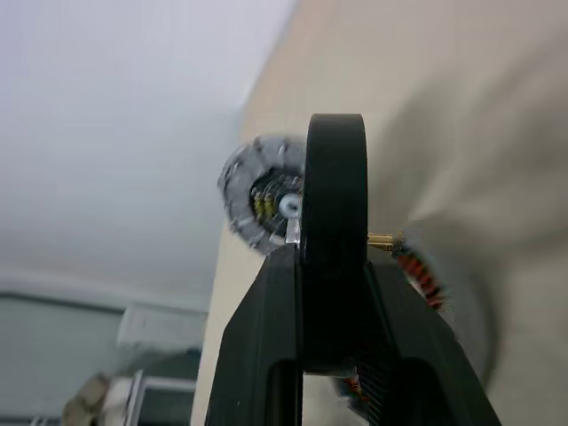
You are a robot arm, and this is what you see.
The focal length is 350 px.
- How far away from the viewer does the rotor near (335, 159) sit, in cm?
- The depth is 8.0 centimetres.
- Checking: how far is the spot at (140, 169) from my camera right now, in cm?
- 89.4 centimetres or so.
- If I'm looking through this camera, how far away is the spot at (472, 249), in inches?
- The camera is 6.3 inches from the spot at (472, 249).
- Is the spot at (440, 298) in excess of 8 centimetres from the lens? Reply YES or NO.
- YES
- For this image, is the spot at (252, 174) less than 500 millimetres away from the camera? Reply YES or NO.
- YES
